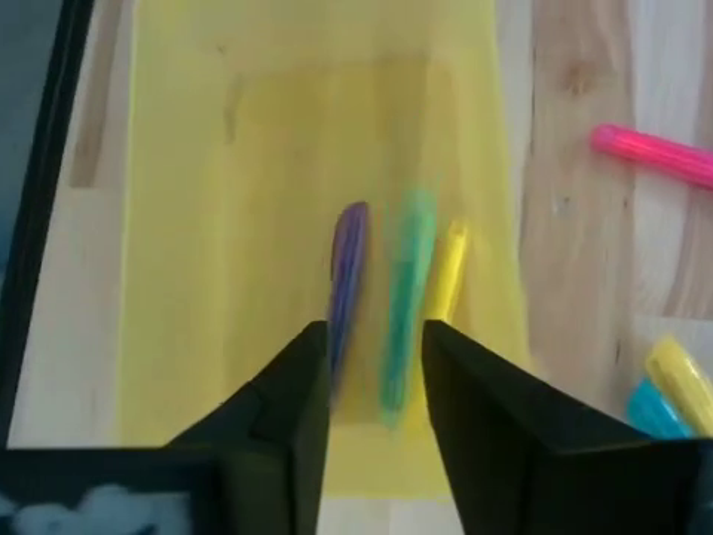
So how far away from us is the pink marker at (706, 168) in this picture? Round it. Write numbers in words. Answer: Nineteen centimetres
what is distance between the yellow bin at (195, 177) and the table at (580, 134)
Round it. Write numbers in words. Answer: Seventeen centimetres
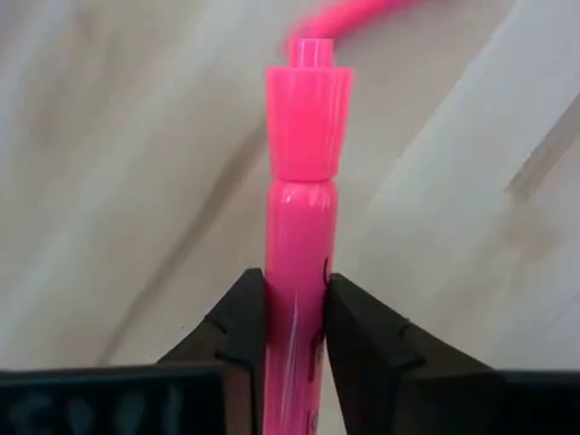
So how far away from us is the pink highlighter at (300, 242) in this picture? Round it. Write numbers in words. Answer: Nine centimetres
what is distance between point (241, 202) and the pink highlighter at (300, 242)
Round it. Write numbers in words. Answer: Five centimetres
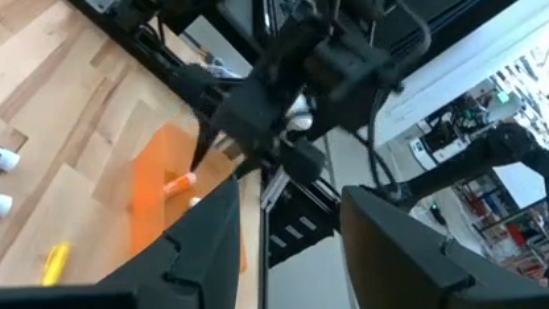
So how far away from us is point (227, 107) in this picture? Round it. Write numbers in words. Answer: Thirty-eight centimetres
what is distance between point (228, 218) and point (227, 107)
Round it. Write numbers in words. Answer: Thirty-one centimetres
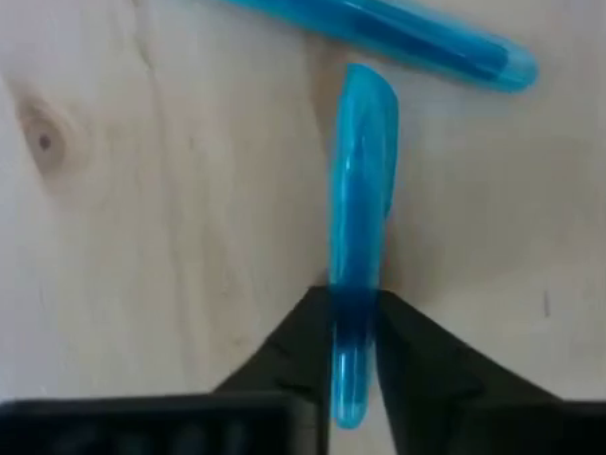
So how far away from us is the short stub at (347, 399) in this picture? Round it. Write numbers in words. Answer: Ten centimetres
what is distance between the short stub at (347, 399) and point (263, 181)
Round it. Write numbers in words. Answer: Six centimetres
